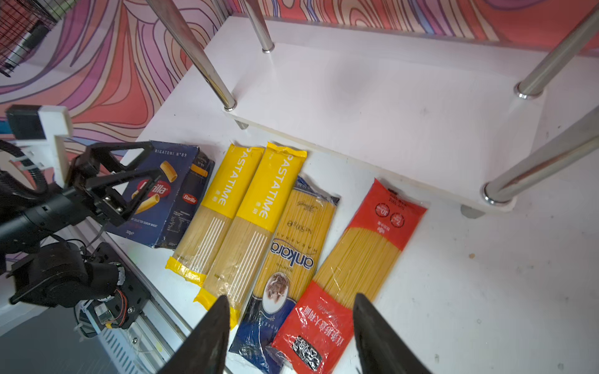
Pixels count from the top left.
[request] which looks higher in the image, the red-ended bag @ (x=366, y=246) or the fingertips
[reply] The red-ended bag @ (x=366, y=246).
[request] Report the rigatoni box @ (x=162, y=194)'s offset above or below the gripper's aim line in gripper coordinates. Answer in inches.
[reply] Down: 4.3 inches.
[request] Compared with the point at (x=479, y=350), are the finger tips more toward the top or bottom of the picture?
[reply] Top.
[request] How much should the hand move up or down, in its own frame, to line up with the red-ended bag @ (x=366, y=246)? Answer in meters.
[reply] Down: 0.130 meters.
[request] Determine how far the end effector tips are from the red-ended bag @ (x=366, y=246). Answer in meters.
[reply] 0.254 meters.
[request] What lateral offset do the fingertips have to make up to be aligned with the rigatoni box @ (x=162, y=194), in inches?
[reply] Left: 9.4 inches.
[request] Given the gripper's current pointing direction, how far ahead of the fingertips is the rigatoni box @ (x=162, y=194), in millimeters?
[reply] 300 millimeters.
